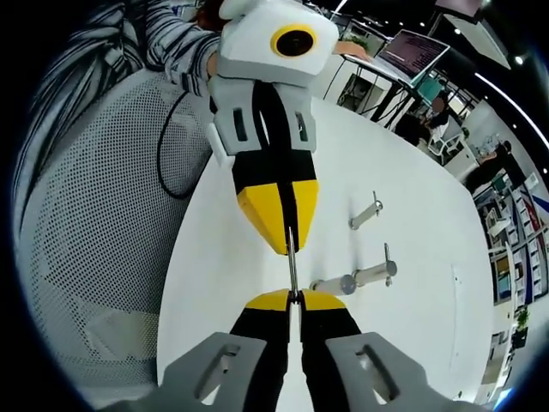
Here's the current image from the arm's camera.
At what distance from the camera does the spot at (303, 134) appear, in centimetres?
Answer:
I'd estimate 12.6 centimetres.
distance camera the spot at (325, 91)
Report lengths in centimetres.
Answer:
157.1 centimetres from the camera.
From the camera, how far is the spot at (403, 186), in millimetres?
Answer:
That's 353 millimetres.
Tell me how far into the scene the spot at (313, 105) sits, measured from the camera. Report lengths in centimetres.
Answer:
The spot at (313, 105) sits about 40.6 centimetres away.
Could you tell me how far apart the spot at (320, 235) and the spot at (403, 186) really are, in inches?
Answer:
approx 10.6 inches
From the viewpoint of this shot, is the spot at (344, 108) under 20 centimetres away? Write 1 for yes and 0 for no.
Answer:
0
